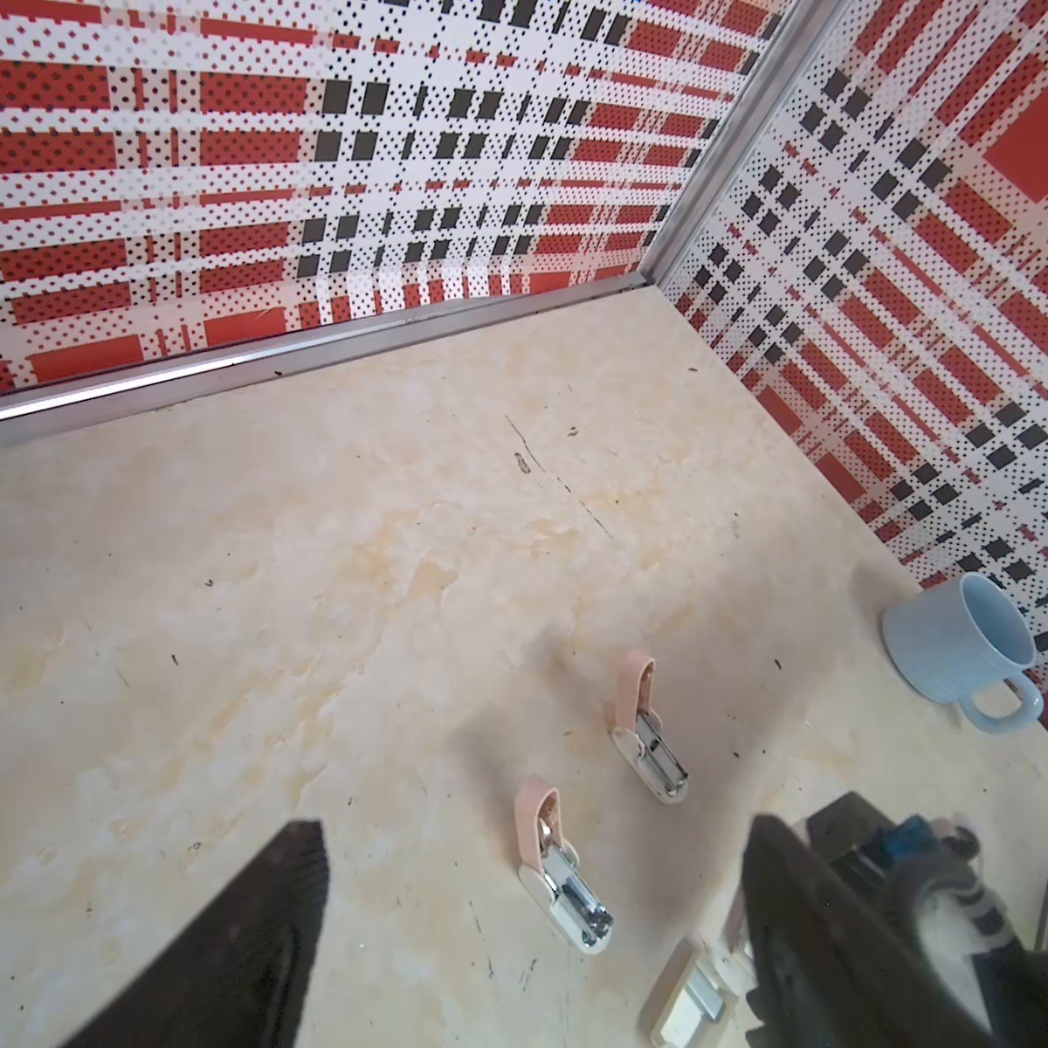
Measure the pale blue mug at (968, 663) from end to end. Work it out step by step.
Physical size ≈ 14.6 cm
Opposite edges: (934, 588), (1000, 733)
Apparent size = √((1000 - 934)² + (733 - 588)²) = 159 px
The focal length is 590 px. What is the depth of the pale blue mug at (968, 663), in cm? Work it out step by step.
Depth = focal length · physical size / apparent size = 590 · 14.6 / 159 = 54.2 cm
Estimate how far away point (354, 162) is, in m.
0.450
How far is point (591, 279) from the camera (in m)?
0.776
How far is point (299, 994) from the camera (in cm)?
8.7
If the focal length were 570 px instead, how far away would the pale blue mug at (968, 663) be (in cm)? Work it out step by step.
Depth = focal length · physical size / apparent size = 570 · 14.6 / 159 = 52.3 cm
